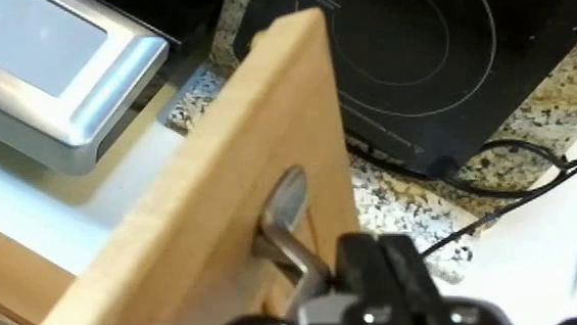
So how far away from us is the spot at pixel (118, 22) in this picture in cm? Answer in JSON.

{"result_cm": 81.1}

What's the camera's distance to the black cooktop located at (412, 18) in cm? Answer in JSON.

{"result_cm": 74.0}

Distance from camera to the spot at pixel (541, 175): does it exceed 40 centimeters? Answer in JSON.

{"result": true}

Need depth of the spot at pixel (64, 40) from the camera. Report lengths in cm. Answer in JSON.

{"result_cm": 78.0}

